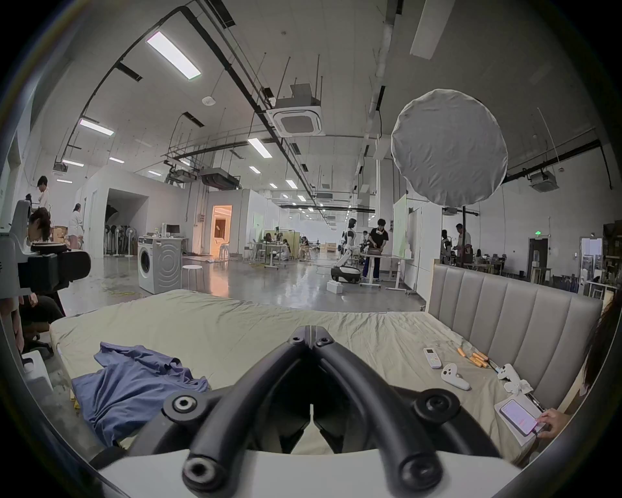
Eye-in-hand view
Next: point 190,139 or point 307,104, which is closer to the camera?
The nearer to the camera, of point 190,139 and point 307,104, is point 307,104.
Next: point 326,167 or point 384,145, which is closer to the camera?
Looking at point 326,167 and point 384,145, what sits nearer the lens is point 384,145.
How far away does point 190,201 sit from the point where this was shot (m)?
Point 190,201 lies at roughly 6.82m from the camera.
